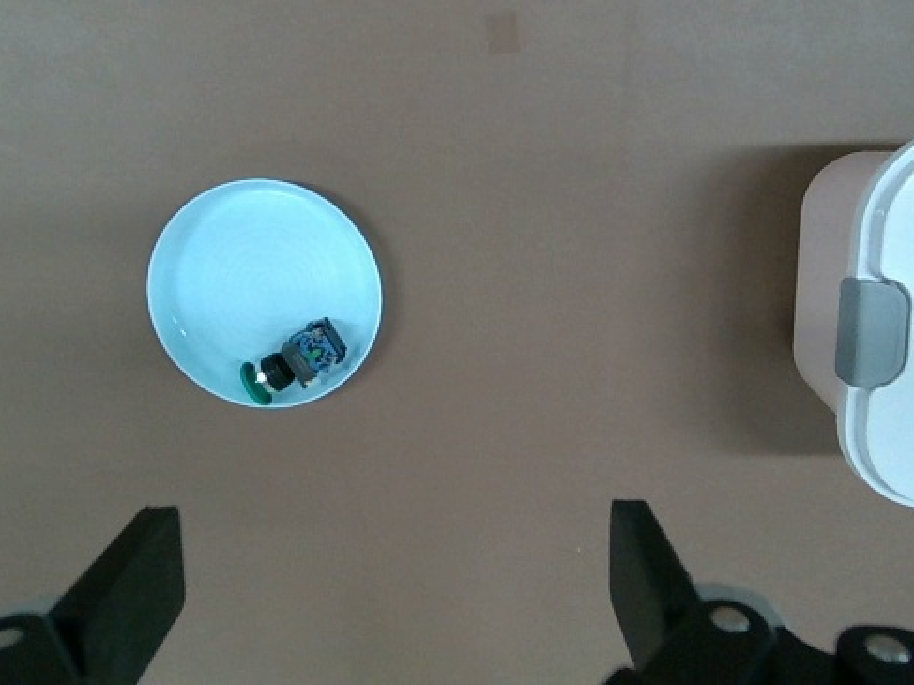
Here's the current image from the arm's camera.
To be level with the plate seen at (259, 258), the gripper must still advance 41 cm.
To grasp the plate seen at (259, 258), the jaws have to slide left.
